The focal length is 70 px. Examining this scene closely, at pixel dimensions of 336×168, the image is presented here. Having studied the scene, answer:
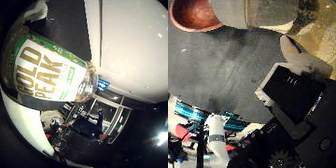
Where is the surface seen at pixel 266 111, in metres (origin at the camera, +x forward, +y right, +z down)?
(0.409, 0.086, 0.159)

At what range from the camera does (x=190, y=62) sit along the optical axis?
0.191 metres

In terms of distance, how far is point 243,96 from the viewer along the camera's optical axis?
316mm

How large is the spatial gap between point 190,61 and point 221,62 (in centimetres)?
12.1

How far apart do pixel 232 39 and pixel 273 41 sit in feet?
0.542

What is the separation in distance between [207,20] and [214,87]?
0.233 m

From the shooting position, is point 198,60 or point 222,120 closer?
point 198,60

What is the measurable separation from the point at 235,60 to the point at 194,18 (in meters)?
0.190

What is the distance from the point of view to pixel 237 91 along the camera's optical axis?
0.296 meters

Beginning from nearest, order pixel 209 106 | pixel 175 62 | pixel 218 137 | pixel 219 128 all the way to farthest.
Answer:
pixel 175 62 → pixel 209 106 → pixel 218 137 → pixel 219 128

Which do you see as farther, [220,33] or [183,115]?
[183,115]

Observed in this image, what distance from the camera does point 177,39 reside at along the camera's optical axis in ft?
0.453

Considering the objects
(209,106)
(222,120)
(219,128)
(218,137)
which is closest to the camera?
(209,106)

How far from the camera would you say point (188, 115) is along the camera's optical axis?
0.367 metres

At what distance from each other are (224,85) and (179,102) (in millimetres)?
366

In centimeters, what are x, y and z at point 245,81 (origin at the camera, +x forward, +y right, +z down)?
(29.1, -2.4, -0.9)

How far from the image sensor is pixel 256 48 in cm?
25.3

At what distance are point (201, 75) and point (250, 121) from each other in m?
0.362

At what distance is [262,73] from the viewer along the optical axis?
0.989 feet

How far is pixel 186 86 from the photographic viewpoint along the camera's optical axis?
215 millimetres

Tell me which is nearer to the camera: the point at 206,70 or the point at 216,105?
the point at 206,70

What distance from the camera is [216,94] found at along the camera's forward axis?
273mm

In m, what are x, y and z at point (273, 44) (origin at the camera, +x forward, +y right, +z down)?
(0.267, 0.095, -0.158)
